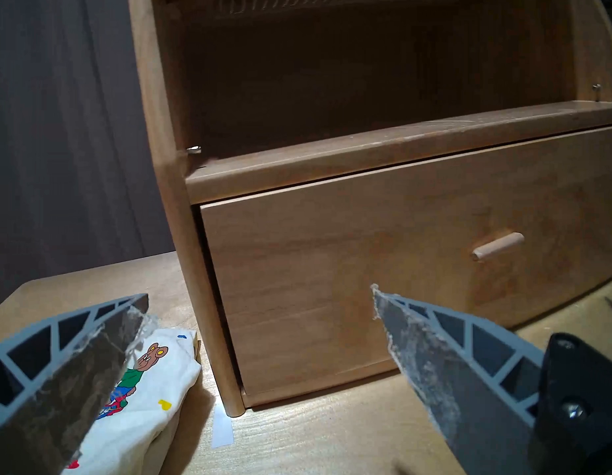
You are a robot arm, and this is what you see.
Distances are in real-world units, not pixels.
* **the point at (x=440, y=290) distance from the point at (x=274, y=295):** 118 millimetres.
* **lens-to-point at (x=274, y=295) distance:** 201 millimetres.
* **dist the point at (x=149, y=224) to the point at (x=225, y=391):** 934 millimetres.
* **depth of the point at (x=32, y=175):** 853 millimetres.
* **the point at (x=225, y=391) depth:** 220 millimetres.
* **the point at (x=40, y=256) depth:** 942 millimetres.
* **camera depth of the point at (x=149, y=224):** 1017 millimetres.
